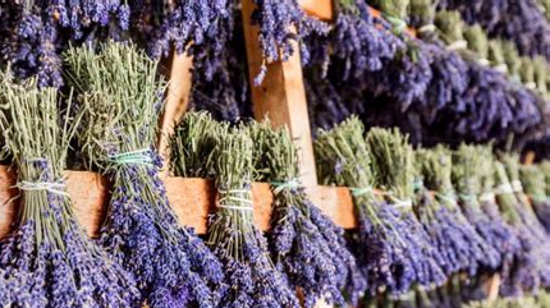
Q: Give the true size of the white string at (44,187) along its longest axis. [mm] Tell me briefly.
A: Around 58 mm, longest side.
Q: Give the depth of the hanging flower bundle at (140,188) relative to the camera. [mm] Tell me briefly.
A: 1168 mm, roughly.
